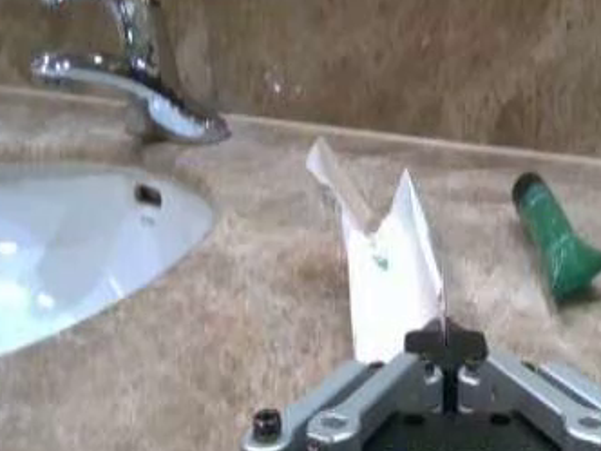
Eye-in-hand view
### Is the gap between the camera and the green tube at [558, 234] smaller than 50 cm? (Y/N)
Y

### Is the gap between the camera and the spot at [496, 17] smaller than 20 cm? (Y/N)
N

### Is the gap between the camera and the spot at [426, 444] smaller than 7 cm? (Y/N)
N

